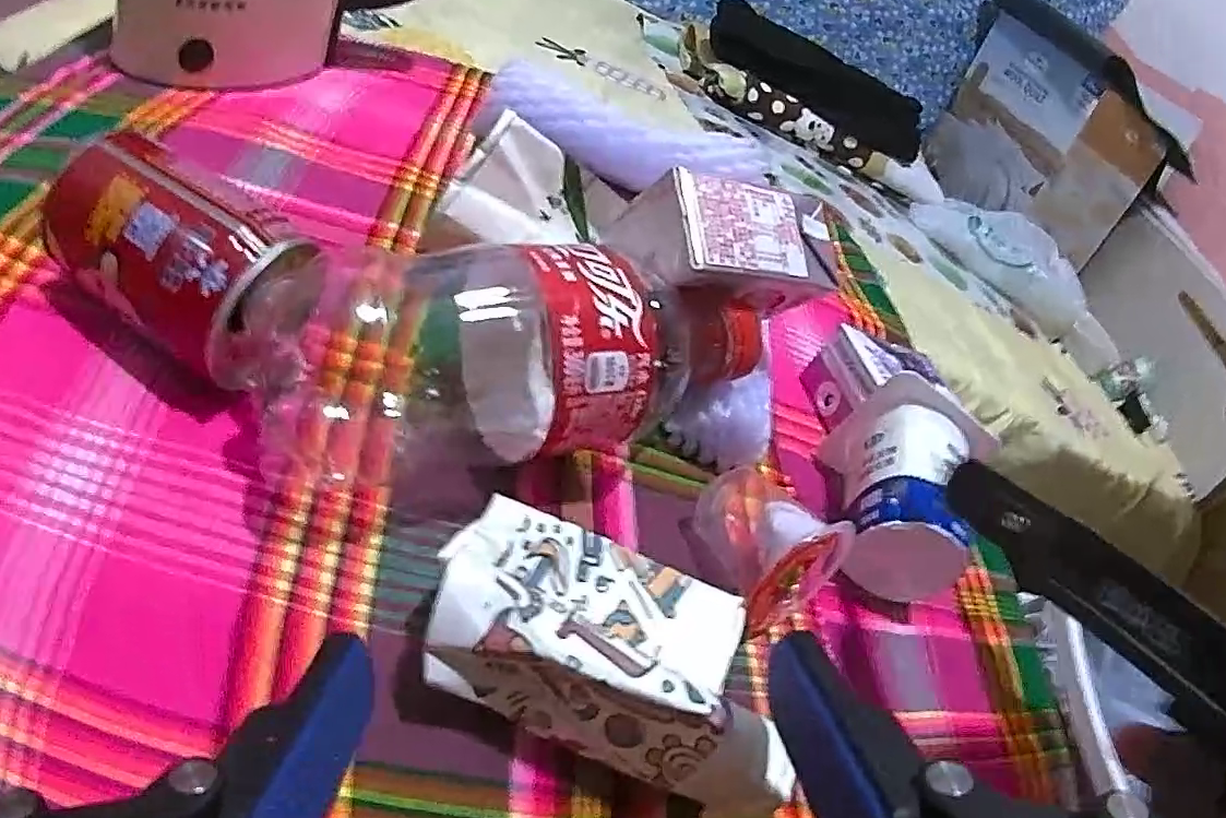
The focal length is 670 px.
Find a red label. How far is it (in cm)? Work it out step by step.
Position in the image: (604, 321)
Edge pixels: (587, 245), (602, 447)
Size in the image = sqrt((602 - 587)**2 + (447 - 245)**2) = 203 px
True size ~ 5.3 cm
Distance from the camera = focal length * true size / size in the image = 670 * 5.3 / 203 = 17.5 cm
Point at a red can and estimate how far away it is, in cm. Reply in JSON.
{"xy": [167, 242], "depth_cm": 14.0}
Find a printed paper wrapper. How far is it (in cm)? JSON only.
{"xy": [555, 627], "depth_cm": 11.9}
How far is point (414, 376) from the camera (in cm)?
14.9
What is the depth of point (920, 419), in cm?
22.2
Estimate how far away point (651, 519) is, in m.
0.207
